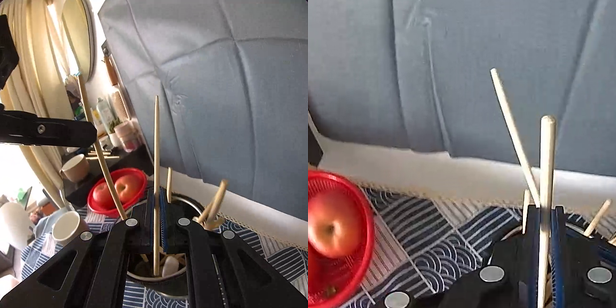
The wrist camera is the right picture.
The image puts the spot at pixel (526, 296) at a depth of 7 cm.
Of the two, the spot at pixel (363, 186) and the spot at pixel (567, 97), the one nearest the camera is the spot at pixel (567, 97).
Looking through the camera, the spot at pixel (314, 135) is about 49 cm away.
